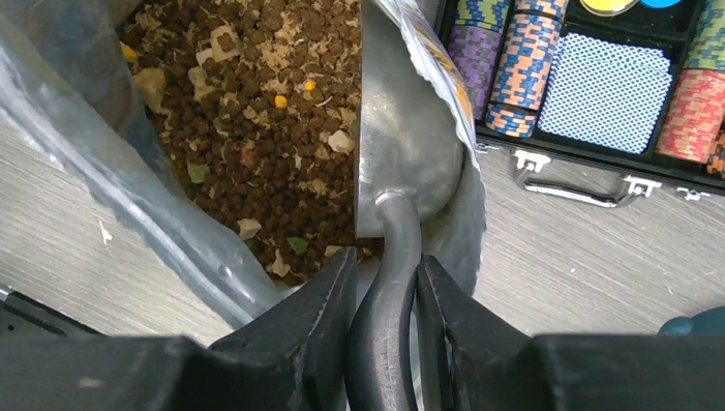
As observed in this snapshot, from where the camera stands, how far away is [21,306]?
1.543 feet

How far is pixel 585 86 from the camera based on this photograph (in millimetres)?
348

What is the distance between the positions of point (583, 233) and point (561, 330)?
100mm

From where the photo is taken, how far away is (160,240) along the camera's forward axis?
0.138 meters

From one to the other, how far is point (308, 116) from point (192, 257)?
13.2 centimetres

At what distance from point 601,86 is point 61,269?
1.730 ft

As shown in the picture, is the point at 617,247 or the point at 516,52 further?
the point at 617,247

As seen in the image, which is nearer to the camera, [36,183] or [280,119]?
[280,119]

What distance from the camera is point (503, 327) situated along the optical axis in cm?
8.3

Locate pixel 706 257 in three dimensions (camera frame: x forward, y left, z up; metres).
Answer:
(0.394, -0.323, -0.048)

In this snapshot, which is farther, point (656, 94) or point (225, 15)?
point (656, 94)

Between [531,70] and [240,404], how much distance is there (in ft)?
1.120

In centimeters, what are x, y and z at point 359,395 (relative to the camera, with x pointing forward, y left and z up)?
(9.8, 0.1, -4.2)

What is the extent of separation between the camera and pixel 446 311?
0.091m

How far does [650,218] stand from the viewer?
392 millimetres

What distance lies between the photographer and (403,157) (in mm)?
147

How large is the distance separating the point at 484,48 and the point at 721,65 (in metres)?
0.180

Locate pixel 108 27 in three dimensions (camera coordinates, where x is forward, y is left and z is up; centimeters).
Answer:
(22.2, 12.1, 8.5)

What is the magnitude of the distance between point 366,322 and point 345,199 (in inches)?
6.28

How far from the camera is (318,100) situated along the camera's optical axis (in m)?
0.252

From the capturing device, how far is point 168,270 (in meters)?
0.448

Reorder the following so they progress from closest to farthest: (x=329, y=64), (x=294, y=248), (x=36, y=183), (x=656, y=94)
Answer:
(x=329, y=64) → (x=294, y=248) → (x=656, y=94) → (x=36, y=183)

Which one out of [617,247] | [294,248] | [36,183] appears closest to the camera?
[294,248]
